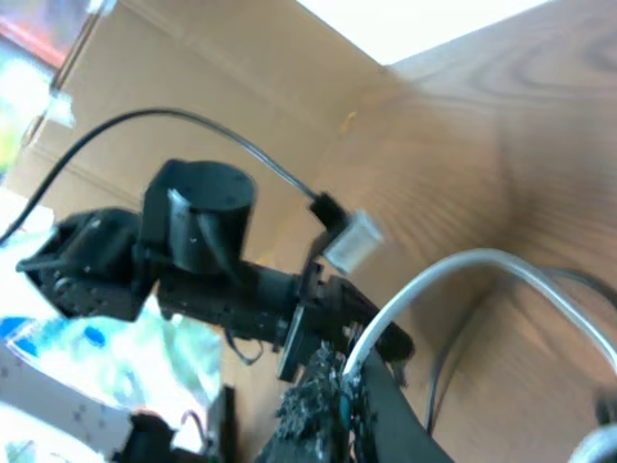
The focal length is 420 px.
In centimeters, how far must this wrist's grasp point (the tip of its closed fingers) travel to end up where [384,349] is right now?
24.6

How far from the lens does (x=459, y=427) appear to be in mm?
287

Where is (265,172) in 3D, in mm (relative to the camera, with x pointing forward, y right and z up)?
(1044, -105, 145)

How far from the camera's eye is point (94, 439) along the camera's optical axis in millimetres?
495

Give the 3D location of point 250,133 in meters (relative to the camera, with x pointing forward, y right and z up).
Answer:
(1.018, -0.140, 0.238)

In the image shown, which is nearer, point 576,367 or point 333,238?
point 576,367

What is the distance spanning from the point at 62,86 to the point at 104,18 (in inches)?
6.88

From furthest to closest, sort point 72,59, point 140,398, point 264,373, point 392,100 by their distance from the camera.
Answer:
1. point 140,398
2. point 72,59
3. point 392,100
4. point 264,373

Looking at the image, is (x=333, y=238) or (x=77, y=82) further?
(x=77, y=82)

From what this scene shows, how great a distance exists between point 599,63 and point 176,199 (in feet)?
1.213

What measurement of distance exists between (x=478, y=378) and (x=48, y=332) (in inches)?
43.31

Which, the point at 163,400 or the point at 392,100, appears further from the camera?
the point at 163,400

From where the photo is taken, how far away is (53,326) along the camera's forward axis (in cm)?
106.7

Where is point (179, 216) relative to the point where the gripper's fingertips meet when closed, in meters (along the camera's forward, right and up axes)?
(0.178, -0.088, 0.044)

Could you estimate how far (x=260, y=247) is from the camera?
1.087 m

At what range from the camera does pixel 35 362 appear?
107.6 cm

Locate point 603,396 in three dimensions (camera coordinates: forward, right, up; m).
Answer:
(0.214, 0.159, -0.089)

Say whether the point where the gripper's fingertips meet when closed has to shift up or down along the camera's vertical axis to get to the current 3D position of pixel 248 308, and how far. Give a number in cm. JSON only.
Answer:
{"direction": "down", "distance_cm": 2.3}

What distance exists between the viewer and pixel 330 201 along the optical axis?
32.9cm

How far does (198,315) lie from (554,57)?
16.72 inches

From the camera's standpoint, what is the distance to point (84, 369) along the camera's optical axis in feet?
3.632

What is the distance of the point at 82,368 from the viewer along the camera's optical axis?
3.630 ft

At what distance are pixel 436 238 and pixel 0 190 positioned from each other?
991 mm

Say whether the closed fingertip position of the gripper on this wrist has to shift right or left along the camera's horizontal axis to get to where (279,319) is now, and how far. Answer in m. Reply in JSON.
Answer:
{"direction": "left", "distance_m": 0.026}

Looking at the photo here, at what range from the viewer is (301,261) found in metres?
0.796

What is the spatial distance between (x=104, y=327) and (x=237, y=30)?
2.620ft

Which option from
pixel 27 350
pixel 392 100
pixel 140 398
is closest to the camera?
pixel 392 100
